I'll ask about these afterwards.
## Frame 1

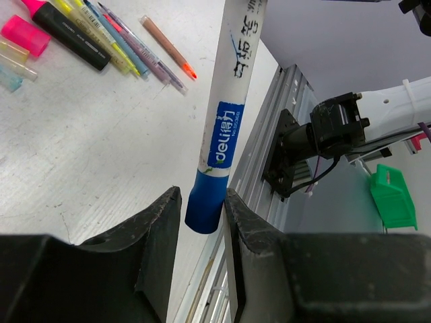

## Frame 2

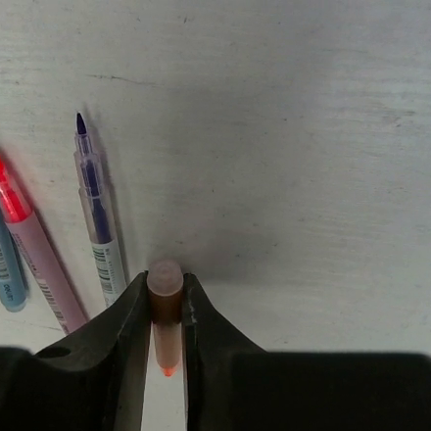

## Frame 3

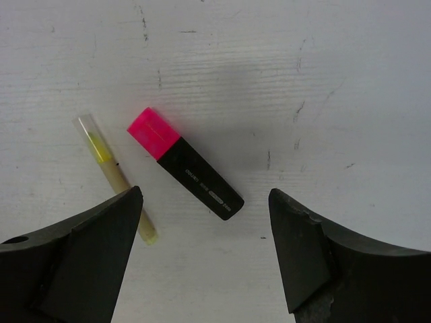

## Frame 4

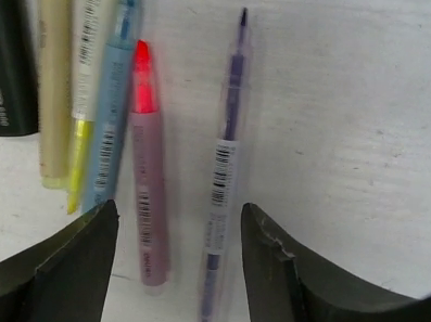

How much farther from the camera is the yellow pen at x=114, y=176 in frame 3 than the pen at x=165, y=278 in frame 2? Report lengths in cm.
8.4 cm
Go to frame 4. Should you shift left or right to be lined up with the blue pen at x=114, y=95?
left
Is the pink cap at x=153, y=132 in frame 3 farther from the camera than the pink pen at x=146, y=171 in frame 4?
yep
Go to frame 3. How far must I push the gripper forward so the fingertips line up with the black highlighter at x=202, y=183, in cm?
approx. 3.6 cm
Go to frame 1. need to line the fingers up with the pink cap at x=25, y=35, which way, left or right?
left
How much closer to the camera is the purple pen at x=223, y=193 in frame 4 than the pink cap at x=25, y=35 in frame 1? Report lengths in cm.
6.9 cm
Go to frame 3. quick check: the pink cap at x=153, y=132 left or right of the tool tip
left
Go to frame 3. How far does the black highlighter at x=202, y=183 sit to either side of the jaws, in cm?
0.4 cm left
